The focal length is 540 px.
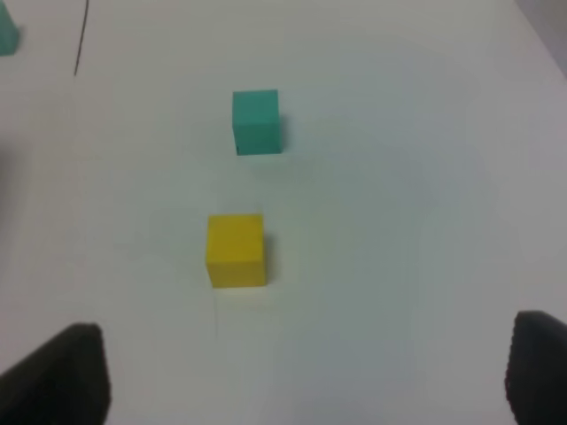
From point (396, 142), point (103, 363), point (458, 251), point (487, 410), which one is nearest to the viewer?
point (103, 363)

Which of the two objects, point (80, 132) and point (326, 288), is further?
point (80, 132)

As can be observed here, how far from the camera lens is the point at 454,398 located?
34.1 cm

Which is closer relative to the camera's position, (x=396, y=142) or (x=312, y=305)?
(x=312, y=305)

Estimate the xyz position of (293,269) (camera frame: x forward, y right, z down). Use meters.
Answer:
(0.399, 0.006, 0.042)

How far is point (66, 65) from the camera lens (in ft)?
1.793

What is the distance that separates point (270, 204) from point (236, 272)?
84 mm

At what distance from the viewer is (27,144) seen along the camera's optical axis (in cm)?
47.9

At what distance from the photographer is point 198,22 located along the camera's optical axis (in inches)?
23.28

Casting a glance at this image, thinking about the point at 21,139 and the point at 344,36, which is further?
the point at 344,36

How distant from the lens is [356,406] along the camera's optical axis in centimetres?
33.8

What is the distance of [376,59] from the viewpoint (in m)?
0.549

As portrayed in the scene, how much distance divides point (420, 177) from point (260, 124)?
14.1 cm

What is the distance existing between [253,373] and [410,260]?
0.142 meters

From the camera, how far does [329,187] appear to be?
44.8cm

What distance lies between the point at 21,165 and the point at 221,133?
0.564 feet

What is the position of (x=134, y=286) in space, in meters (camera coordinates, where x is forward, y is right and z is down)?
(0.392, -0.109, 0.053)

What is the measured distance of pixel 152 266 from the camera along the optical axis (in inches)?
15.83

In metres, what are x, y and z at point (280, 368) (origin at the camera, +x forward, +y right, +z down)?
(0.353, -0.003, 0.102)

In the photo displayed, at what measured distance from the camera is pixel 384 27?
0.582 metres

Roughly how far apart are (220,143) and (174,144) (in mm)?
41

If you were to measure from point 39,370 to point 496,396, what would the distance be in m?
0.315

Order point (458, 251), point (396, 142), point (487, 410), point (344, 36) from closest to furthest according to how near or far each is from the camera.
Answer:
1. point (487, 410)
2. point (458, 251)
3. point (396, 142)
4. point (344, 36)
